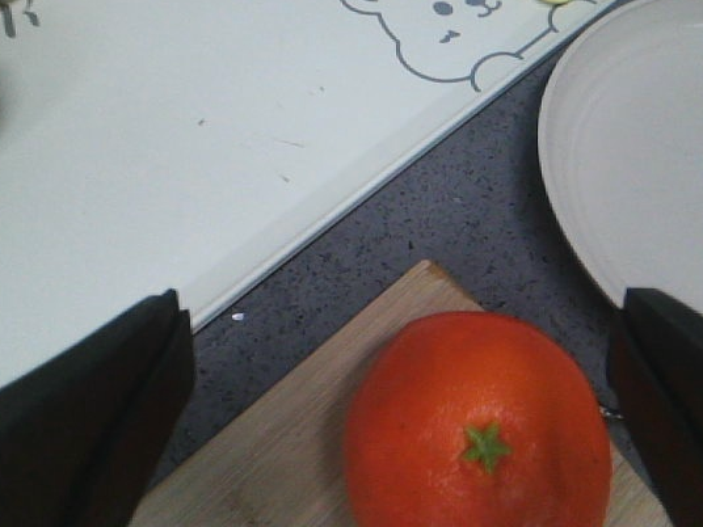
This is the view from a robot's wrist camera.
> how far to strafe and how far to raise or lower to aim at the wooden cutting board seen at (x=270, y=471)
Left by 38 millimeters, down by 80 millimeters.
> how far to strafe and how far to raise or lower to aim at the white tray seen at (x=211, y=71)
Left by 84 millimeters, up by 16 millimeters.
> Does the plate seen at (x=678, y=130) lie on the left-hand or right-hand side of the gripper?
Right.
> How far ahead along the tool axis is the wooden cutting board seen at (x=270, y=471) from the TCP?
~59 millimeters.
> Along the direction of approach, how far does the white tray seen at (x=211, y=71) lie ahead of the tips?
~204 millimeters.
